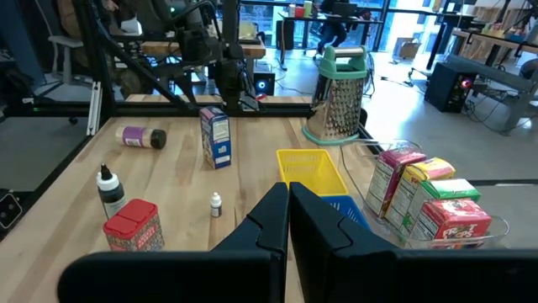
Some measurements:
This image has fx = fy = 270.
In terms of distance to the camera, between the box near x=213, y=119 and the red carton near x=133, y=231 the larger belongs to the box.
